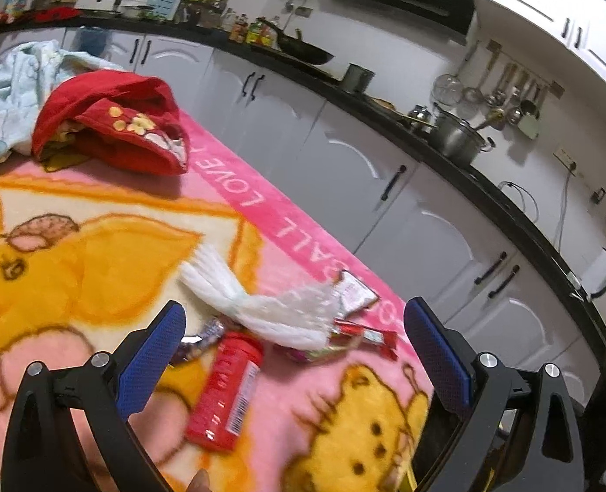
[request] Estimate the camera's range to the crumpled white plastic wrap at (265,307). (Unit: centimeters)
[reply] The crumpled white plastic wrap at (265,307) has a depth from the camera of 18.2 centimeters.
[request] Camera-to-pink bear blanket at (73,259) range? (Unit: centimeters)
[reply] The pink bear blanket at (73,259) appears at a camera distance of 17.1 centimeters.
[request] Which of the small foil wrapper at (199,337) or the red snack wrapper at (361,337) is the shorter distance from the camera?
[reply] From the camera's viewpoint, the closer of the small foil wrapper at (199,337) and the red snack wrapper at (361,337) is the small foil wrapper.
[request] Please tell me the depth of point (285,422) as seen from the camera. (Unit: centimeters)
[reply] Along the camera's viewing axis, point (285,422) is 17.5 centimeters out.
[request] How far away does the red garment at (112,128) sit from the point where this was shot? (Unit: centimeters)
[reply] The camera sees the red garment at (112,128) at a depth of 21.7 centimeters.
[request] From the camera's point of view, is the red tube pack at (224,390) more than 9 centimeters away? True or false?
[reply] True
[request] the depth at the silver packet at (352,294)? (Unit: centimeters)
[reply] The camera's distance to the silver packet at (352,294) comes out to 28.6 centimeters.
